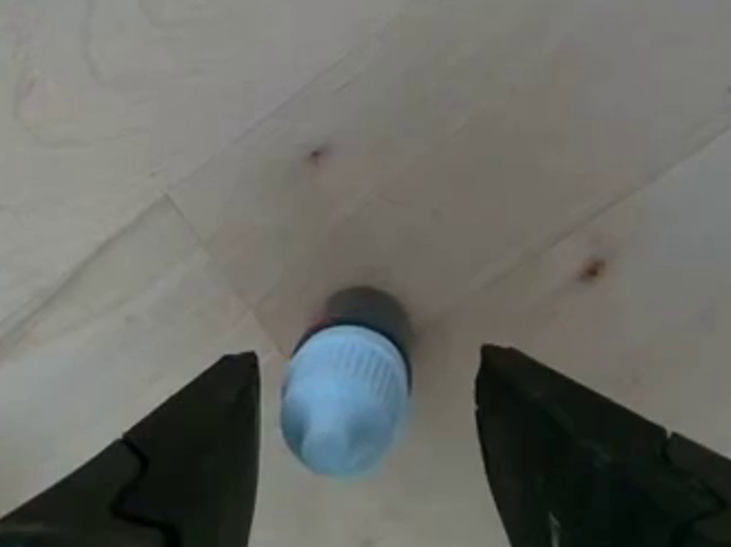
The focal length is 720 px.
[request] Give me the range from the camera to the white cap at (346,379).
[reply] approximately 10 cm
